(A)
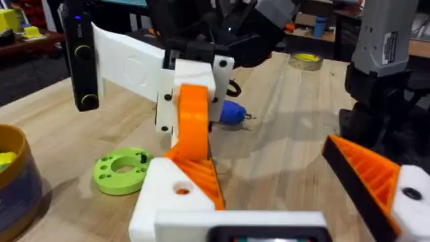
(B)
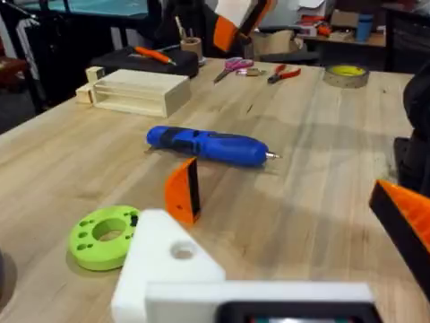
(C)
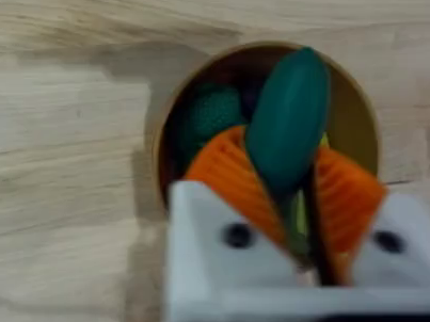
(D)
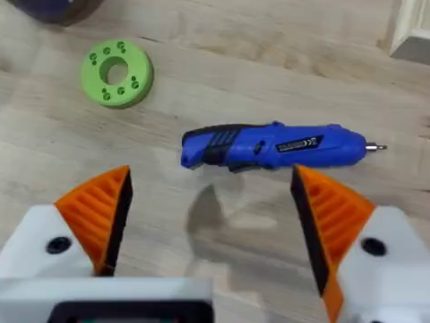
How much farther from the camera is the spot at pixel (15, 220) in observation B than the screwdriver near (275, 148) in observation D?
71 mm
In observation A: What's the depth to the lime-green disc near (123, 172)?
Around 380 mm
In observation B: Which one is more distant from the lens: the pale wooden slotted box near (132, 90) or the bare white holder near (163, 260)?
The pale wooden slotted box
